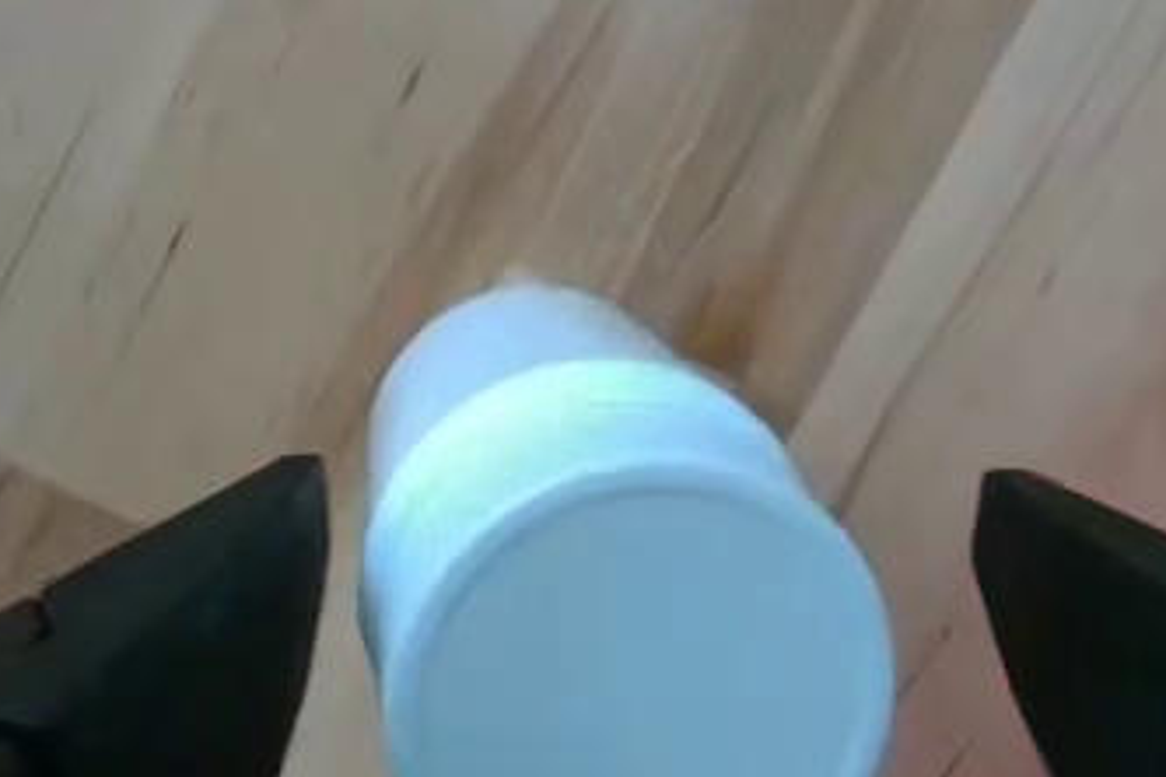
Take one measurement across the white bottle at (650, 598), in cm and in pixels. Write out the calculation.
True span ≈ 3.4 cm
Endpoints: (370, 651), (862, 558)
Apparent span = √((862 − 370)² + (651 − 558)²) = 501 px
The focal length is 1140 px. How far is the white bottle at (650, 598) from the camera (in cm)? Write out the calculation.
Distance = focal length × true span ÷ apparent span = 1140 × 3.4 ÷ 501 = 7.7 cm
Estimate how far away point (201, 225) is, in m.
0.135
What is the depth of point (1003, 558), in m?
0.102
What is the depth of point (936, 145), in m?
0.146
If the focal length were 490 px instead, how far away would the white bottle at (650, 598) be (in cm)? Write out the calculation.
Distance = focal length × true span ÷ apparent span = 490 × 3.4 ÷ 501 = 3.3 cm
